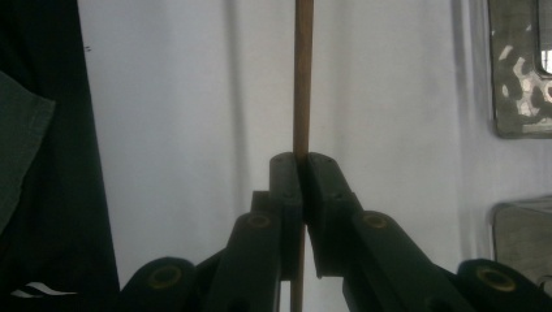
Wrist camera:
Operator: How far back from the lens is point [509, 137]? Measure in mm. A rough figure will do.
Robot: Looks like 180 millimeters.
Operator: Of point [279, 203] and point [133, 264], which has the smaller depth?
Robot: point [279, 203]
Operator: Please report the distance between the lens and point [311, 186]. Measure in mm. A rough figure will do.
Robot: The depth is 82 millimeters.
